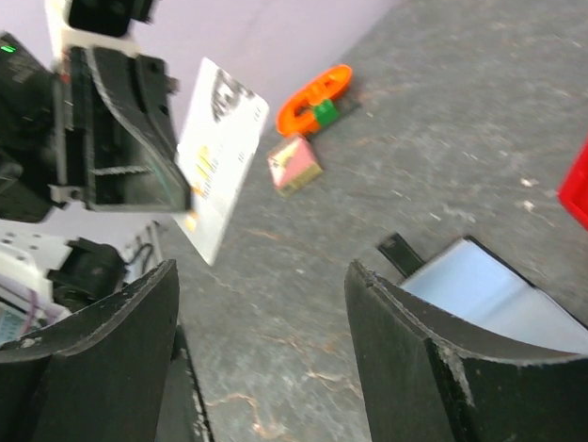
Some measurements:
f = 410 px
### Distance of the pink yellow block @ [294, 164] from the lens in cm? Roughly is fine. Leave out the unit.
57

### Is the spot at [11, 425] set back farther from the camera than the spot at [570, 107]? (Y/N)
N

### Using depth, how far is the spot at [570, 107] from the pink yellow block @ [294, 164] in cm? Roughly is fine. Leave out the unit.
31

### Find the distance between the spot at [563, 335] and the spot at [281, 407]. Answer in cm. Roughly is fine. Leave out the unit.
21

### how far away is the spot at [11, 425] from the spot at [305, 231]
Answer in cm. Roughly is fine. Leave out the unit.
43

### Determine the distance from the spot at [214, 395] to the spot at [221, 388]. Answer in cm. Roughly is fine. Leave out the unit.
1

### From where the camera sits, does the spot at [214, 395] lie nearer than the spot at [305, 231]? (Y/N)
Y

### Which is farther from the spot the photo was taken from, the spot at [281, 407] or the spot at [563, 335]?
spot at [281, 407]

